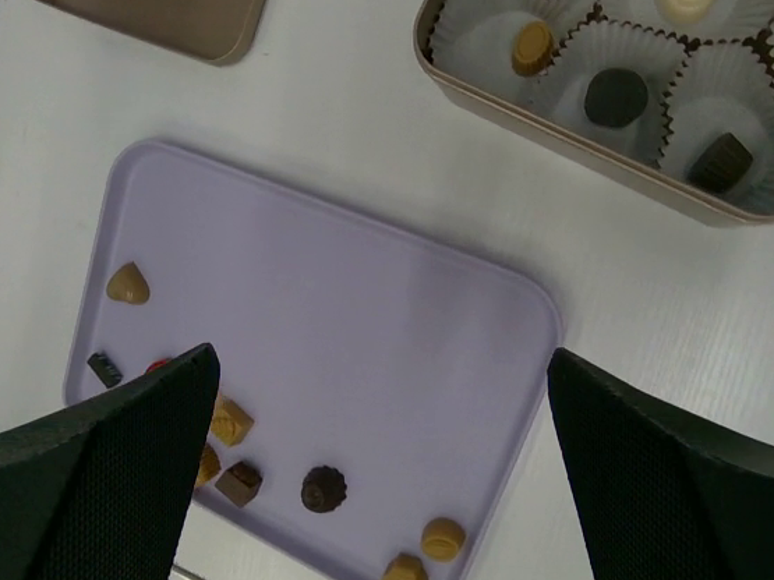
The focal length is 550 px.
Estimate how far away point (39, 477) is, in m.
0.076
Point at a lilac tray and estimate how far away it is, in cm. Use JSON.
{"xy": [384, 353], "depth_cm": 32.5}
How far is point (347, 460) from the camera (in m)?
0.338
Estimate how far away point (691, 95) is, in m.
0.252
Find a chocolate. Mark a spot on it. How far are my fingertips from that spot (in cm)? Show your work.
Where the fingertips would meet: at (380, 362), depth ≈ 14.9 cm
Chocolate: at (617, 101), depth ≈ 26.3 cm
Forward = object depth - fingertip depth = 26.3 - 14.9 = 11.4 cm
Right of the fingertips ≈ 11.2 cm
Down from the fingertips ≈ -11.3 cm
Total distance = √(forward² + right² + down²) = √(11.4² + 11.2² + (-11.3)²) = 19.6 cm
